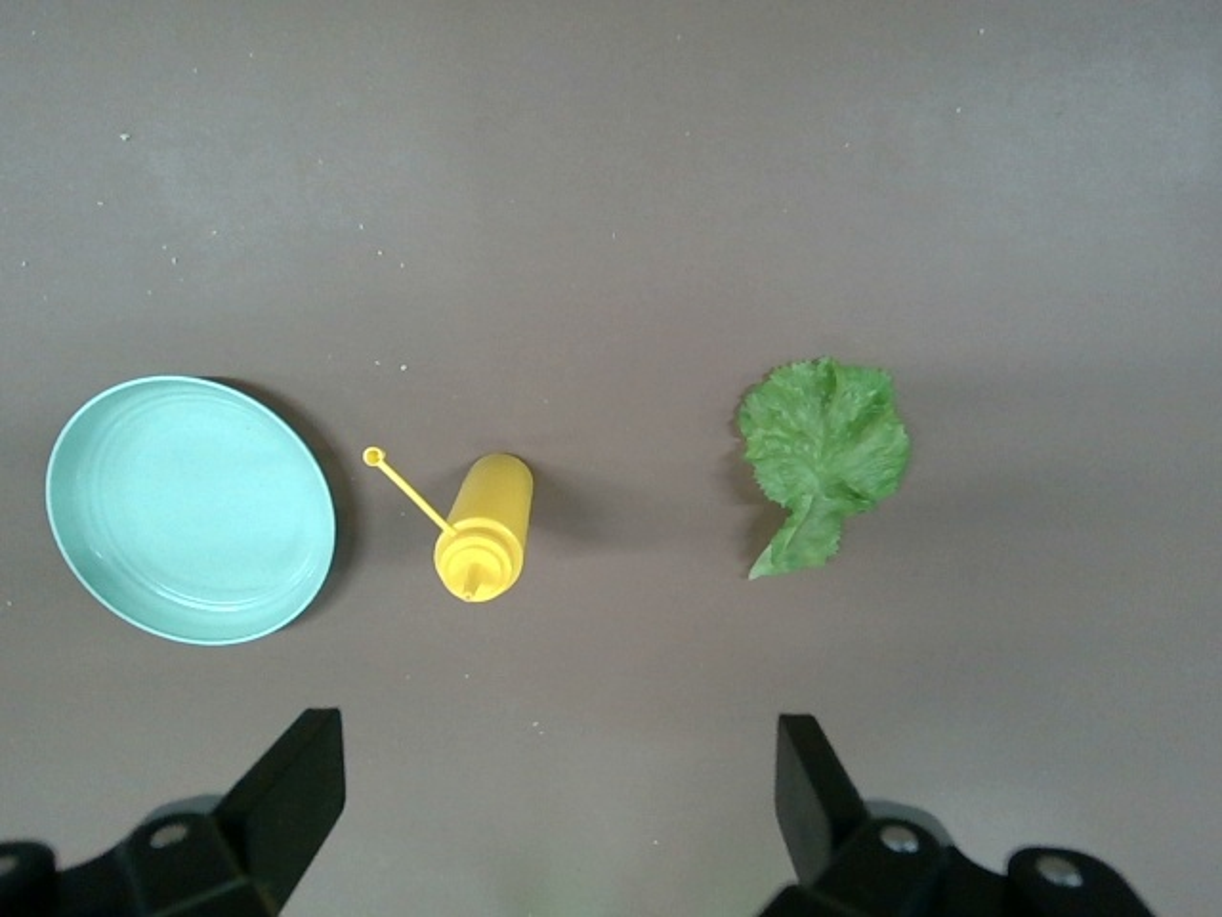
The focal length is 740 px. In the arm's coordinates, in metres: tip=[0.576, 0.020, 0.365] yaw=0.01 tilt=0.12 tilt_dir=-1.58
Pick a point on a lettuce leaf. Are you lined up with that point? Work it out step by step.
Lettuce leaf: at (825, 434)
Going straight down, the gripper lands at: (595, 421)
Offset right in the picture ≈ 0.160 m
Offset up in the picture ≈ -0.009 m
Picture right, in the arm's axes = (cos(yaw), sin(yaw)) = (cos(0.01), sin(0.01)) = (1.000, 0.010)
Picture up, in the arm's axes = (-sin(yaw), cos(yaw)) = (-0.010, 1.000)
Move = offset right · picture right + offset up · picture up = 0.160 · (1.000, 0.010) + (-0.009) · (-0.010, 1.000) = (0.160, -0.007) m
Target = tip + move = (0.576, 0.020) + (0.160, -0.007) = (0.736, 0.013) m
Length of the move = √(0.160² + (-0.007)²) = 0.160 m
Lined up (within 0.02 m)? 0.160 ≥ 0.02, so no
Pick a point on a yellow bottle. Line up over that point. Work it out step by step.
Yellow bottle: at (482, 545)
Going straight down, the gripper lands at: (595, 421)
Offset right in the picture ≈ -0.057 m
Offset up in the picture ≈ -0.036 m
Picture right, in the arm's axes = (cos(yaw), sin(yaw)) = (cos(0.01), sin(0.01)) = (1.000, 0.010)
Picture up, in the arm's axes = (-sin(yaw), cos(yaw)) = (-0.010, 1.000)
Move = offset right · picture right + offset up · picture up = -0.057 · (1.000, 0.010) + (-0.036) · (-0.010, 1.000) = (-0.057, -0.037) m
Target = tip + move = (0.576, 0.020) + (-0.057, -0.037) = (0.519, -0.017) m
Length of the move = √((-0.057)² + (-0.037)²) = 0.068 m
Lined up to begin with (within 0.02 m)? 0.068 ≥ 0.02, so no
